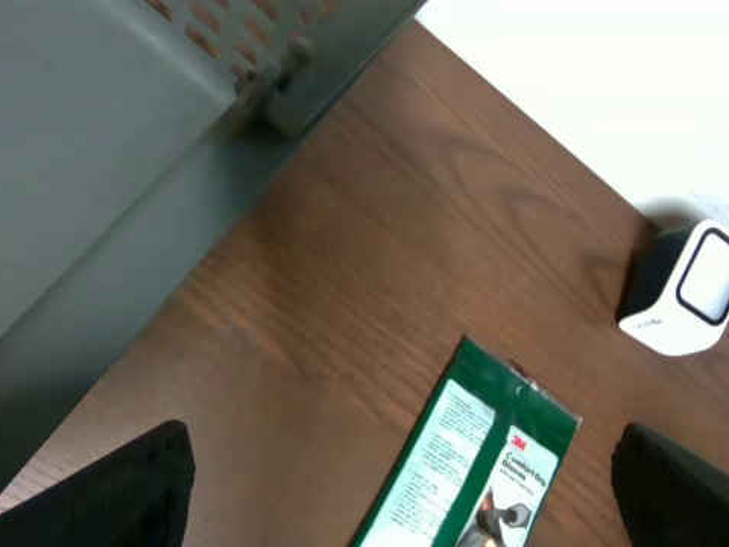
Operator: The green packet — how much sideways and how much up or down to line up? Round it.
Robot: right: 6 cm, down: 25 cm
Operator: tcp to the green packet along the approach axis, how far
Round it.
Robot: 22 cm
